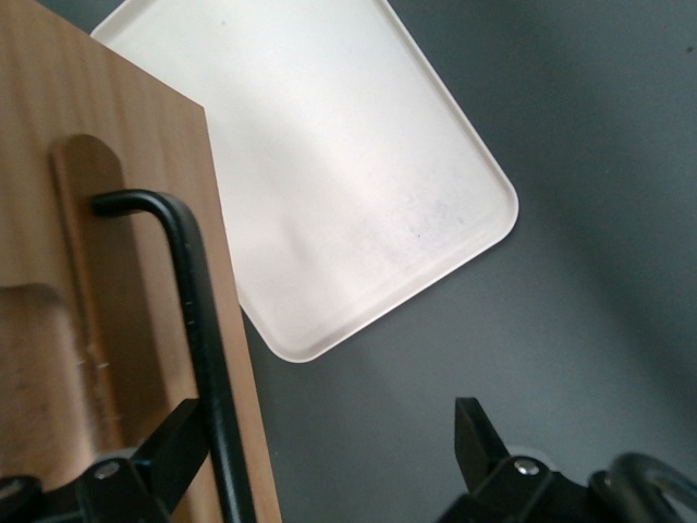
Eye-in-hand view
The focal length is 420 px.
Prompt: The point at (536, 113) and the handle: which one is nearer to the camera?
Response: In this photo, of the point at (536, 113) and the handle, the one closer to the camera is the handle.

